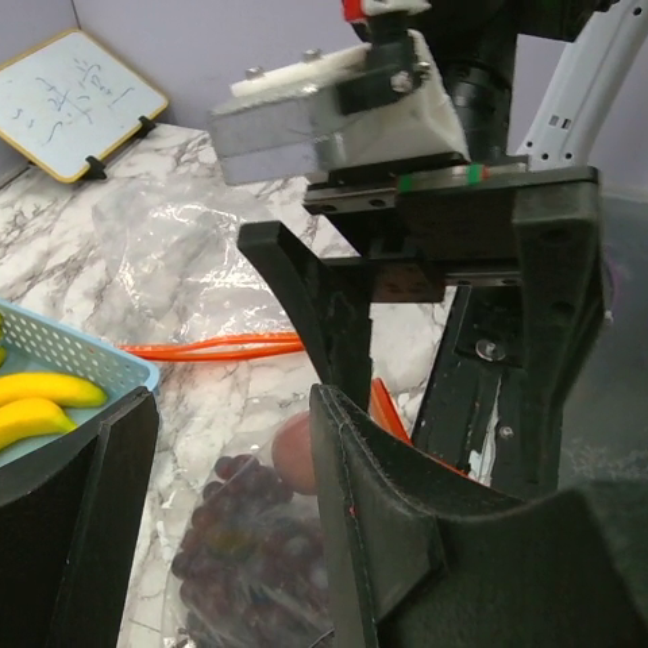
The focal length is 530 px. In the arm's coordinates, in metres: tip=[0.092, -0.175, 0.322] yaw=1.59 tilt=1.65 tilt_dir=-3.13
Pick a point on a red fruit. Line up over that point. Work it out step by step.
Red fruit: pixel (293, 451)
Going straight down, the gripper lands at: (270, 627)
Error right in the picture: about 0.021 m
Error up in the picture: about 0.115 m
Picture right, in the arm's axes = (cos(yaw), sin(yaw)) = (cos(1.59), sin(1.59)) = (-0.019, 1.000)
Picture up, in the arm's axes = (-sin(yaw), cos(yaw)) = (-1.000, -0.019)
Move = error right * picture right + error up * picture up = 0.021 * (-0.019, 1.000) + 0.115 * (-1.000, -0.019) = (-0.115, 0.019) m
Target = tip + move = (0.092, -0.175) + (-0.115, 0.019) = (-0.023, -0.156) m
Length of the move = sqrt((-0.115)^2 + 0.019^2) = 0.117 m
Lined up already (within 0.02 m)? 0.117 >= 0.02, so no
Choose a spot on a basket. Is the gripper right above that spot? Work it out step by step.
Basket: pixel (38, 343)
Going straight down, the gripper lands at: (270, 627)
Error right in the picture: about -0.232 m
Error up in the picture: about 0.281 m
Picture right, in the arm's axes = (cos(yaw), sin(yaw)) = (cos(1.59), sin(1.59)) = (-0.019, 1.000)
Picture up, in the arm's axes = (-sin(yaw), cos(yaw)) = (-1.000, -0.019)
Move = error right * picture right + error up * picture up = -0.232 * (-0.019, 1.000) + 0.281 * (-1.000, -0.019) = (-0.277, -0.237) m
Target = tip + move = (0.092, -0.175) + (-0.277, -0.237) = (-0.185, -0.412) m
Length of the move = sqrt((-0.277)^2 + (-0.237)^2) = 0.365 m
Lined up (within 0.02 m)? 0.365 >= 0.02, so no
